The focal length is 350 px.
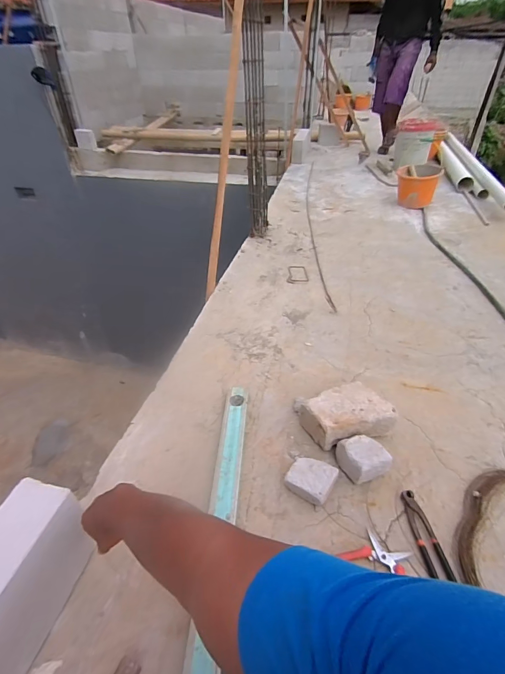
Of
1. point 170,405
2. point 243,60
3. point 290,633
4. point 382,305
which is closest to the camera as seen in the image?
point 290,633

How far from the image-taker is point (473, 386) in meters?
1.104

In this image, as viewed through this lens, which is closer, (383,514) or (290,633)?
(290,633)

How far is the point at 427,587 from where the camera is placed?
0.206 metres

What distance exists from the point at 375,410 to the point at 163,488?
0.555 meters

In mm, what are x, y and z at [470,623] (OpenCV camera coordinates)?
(108, 143, 174)

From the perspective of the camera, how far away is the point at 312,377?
3.739 ft

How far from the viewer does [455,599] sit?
0.191m

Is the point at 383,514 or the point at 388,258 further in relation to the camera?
the point at 388,258

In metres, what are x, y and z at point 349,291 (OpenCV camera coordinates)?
(0.429, -0.203, 1.553)

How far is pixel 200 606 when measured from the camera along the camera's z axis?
0.968 feet

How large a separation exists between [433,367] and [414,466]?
42.2cm

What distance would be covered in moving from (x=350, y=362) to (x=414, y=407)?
25.4 cm

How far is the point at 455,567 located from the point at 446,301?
1.068m

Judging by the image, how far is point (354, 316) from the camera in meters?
1.383

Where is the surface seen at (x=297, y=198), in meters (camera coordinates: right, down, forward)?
(0.333, -1.030, 2.596)

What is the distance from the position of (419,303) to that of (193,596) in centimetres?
143.3

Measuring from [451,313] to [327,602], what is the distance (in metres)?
1.439

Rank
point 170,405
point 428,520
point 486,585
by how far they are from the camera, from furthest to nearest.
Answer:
point 170,405 → point 428,520 → point 486,585

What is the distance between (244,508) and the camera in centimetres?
80.2

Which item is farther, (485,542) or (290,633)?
(485,542)

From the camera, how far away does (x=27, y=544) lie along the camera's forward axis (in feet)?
1.765

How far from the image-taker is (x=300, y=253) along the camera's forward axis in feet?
6.199
